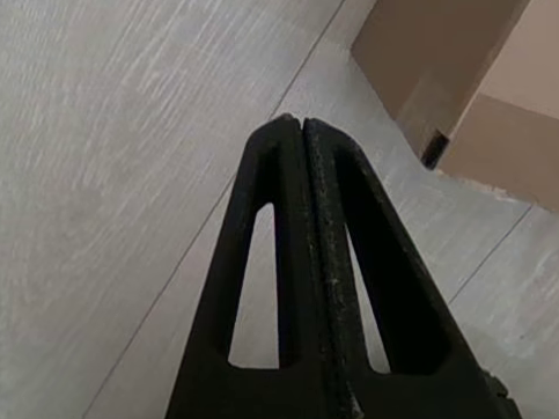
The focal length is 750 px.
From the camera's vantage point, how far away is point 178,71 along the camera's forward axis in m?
0.377

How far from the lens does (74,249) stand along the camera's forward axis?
0.426 metres

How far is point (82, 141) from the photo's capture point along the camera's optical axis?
0.387 metres

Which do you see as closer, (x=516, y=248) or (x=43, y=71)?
(x=43, y=71)

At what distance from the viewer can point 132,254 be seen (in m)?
0.437

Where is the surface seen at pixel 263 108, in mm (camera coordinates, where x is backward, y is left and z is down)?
(-400, 10, -54)

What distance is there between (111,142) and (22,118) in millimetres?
47

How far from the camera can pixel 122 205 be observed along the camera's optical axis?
1.364ft

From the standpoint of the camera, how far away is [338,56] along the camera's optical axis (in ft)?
1.289

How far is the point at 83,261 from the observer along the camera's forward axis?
0.432 m

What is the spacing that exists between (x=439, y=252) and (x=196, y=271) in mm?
157

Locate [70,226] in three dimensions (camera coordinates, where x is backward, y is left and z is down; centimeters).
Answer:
(-41.6, 11.8, 0.9)

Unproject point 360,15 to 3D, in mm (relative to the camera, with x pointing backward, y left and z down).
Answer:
(-383, -40, -99)

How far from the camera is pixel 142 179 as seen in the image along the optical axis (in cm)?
40.9

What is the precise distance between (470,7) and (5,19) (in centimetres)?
20.8

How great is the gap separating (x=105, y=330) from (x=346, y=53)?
0.226m

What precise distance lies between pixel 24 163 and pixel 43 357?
145 millimetres

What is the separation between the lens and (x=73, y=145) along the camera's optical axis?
1.271 feet

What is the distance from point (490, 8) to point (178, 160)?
188 mm
